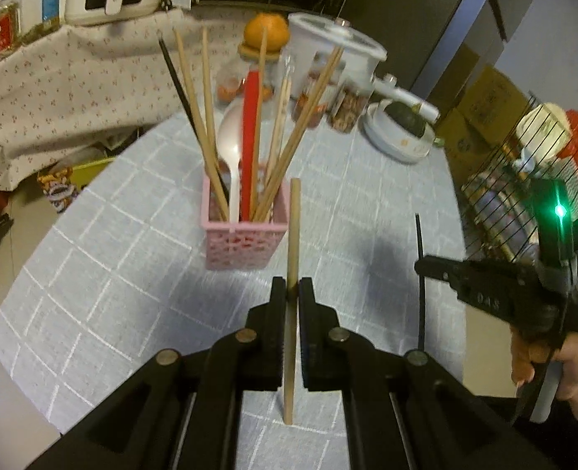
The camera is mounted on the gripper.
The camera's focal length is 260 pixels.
Question: How far does the camera sit from the surface at 150,31?
1: 59.9 inches
2: 125.2 inches
3: 28.7 inches
4: 13.7 inches
Answer: 4

Question: Which lies at the greater depth: the surface at 446,142 or the surface at 273,325?
1: the surface at 273,325
2: the surface at 446,142
Answer: 2

Question: Depth reading at the surface at 145,62?
1: 16.1 inches
2: 29.9 inches
Answer: 1

Question: Estimate the camera's range to the surface at 176,253.
1: 6.6 inches
2: 4.1 inches
3: 10.6 inches
4: 2.6 inches
Answer: 3

Question: The surface at 446,142 and the surface at 303,43: distance?
1: 38.9 inches
2: 64.9 inches
Answer: 1

Question: How far away from the viewer does the surface at 303,43 sit?
1: 34.0 inches
2: 161.0 inches
3: 15.6 inches
4: 74.0 inches
Answer: 3

Question: How far away from the viewer does the surface at 135,62 sit?
1: 7.1 inches
2: 15.6 inches
3: 23.0 inches
4: 10.5 inches
Answer: 2

